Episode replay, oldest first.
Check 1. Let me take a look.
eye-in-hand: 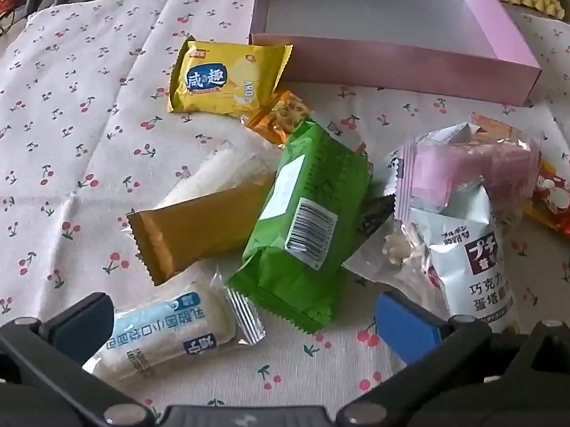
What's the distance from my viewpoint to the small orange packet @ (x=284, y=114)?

approx. 0.266 m

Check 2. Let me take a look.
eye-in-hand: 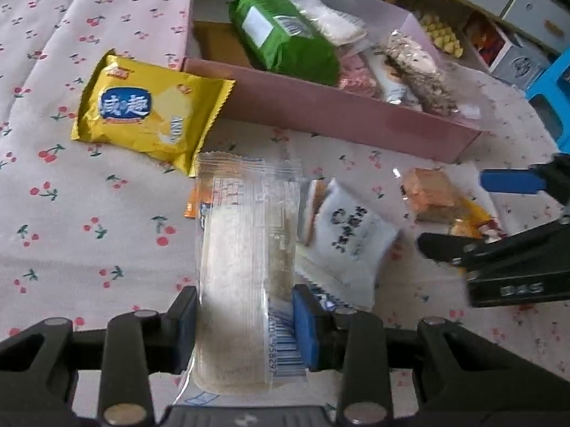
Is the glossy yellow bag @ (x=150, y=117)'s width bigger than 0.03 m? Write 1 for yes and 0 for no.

1

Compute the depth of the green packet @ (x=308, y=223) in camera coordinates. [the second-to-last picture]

approx. 0.193 m

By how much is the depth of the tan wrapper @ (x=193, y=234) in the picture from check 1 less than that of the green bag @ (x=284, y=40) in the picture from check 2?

0.065 m

